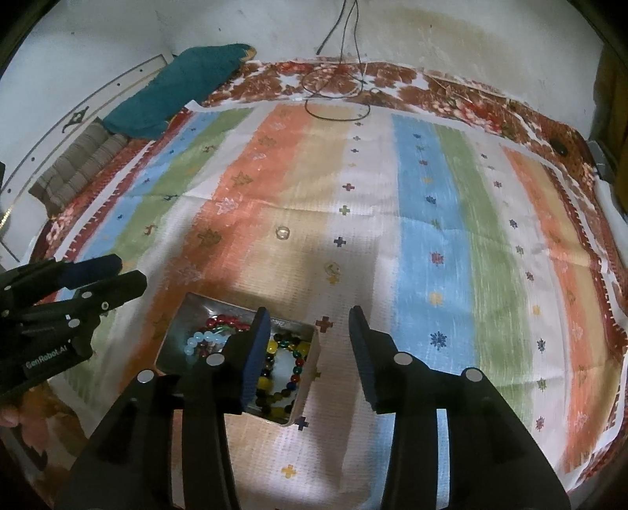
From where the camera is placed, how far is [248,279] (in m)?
0.30

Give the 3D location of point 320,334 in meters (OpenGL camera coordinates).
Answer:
(0.008, -0.088, -0.263)

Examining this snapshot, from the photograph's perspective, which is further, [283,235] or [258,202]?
[258,202]

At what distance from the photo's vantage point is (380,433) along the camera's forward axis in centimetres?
19.0

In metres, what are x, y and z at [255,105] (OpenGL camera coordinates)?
(-0.172, 0.452, -0.604)

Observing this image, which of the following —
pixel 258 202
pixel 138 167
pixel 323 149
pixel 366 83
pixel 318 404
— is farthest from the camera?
pixel 366 83

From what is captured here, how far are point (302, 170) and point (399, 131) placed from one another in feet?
0.91

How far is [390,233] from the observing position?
0.33 metres

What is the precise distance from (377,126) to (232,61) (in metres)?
0.73

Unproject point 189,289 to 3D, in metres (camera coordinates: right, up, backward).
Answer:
(-0.164, -0.043, -0.289)

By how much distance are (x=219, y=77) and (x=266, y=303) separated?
0.90 meters

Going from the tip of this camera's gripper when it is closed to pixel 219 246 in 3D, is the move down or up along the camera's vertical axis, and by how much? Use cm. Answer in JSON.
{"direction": "up", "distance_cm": 5.2}

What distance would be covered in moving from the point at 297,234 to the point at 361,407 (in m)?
0.24

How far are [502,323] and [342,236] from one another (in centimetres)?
26.2

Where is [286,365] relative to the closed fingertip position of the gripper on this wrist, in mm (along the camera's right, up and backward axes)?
(-30, -80, -112)

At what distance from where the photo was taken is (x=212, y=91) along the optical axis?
688 mm

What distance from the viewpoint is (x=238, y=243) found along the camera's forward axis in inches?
13.18

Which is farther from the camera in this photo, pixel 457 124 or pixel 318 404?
pixel 457 124

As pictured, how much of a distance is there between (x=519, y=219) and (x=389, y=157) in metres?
0.30

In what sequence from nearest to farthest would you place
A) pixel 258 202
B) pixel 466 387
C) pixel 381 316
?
pixel 466 387, pixel 381 316, pixel 258 202

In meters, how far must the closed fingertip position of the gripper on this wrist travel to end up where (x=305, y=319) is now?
0.15

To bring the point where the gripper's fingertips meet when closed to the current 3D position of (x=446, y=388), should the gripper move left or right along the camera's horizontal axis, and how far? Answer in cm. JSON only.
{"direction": "right", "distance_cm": 4.5}

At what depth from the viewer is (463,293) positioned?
0.902 feet

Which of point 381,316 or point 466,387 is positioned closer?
point 466,387

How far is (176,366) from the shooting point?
8.17 inches

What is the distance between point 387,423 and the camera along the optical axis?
0.20 m

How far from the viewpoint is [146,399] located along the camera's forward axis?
53mm
